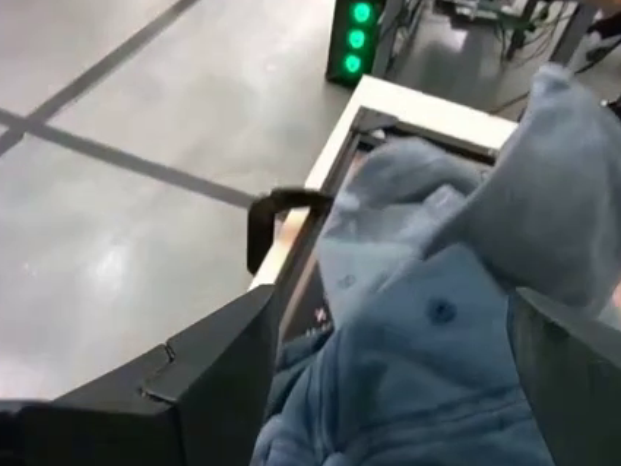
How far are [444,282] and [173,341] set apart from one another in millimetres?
112

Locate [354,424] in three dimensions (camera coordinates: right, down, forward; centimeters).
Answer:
(1.6, 6.7, 16.5)

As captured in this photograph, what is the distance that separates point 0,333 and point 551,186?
1506 millimetres

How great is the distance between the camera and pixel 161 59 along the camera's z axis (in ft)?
7.238

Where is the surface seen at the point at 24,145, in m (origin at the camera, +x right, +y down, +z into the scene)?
(-1.016, -0.313, 1.780)

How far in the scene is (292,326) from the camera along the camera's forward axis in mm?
483

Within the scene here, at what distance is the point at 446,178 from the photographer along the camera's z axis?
0.950 feet

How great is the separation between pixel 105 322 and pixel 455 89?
1.787 metres

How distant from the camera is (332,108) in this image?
2.100 meters

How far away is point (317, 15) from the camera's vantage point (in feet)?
8.585

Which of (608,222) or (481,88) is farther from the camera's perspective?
(481,88)

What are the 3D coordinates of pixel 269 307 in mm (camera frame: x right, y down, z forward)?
(-8, 15, 98)

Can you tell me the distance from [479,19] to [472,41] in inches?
4.57

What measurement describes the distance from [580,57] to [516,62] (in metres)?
0.597

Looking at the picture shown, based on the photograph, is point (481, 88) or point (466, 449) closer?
point (466, 449)

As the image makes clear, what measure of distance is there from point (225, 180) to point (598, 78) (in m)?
2.241

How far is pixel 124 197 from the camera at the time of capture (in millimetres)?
1666

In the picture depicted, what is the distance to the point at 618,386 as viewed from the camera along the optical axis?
0.064 metres

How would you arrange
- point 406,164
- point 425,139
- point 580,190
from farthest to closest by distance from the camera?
point 425,139, point 406,164, point 580,190

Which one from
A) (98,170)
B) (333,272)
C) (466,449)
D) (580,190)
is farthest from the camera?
(98,170)

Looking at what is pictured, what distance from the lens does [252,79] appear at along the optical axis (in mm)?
2175

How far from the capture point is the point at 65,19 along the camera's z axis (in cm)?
232.0

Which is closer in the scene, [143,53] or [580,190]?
[580,190]
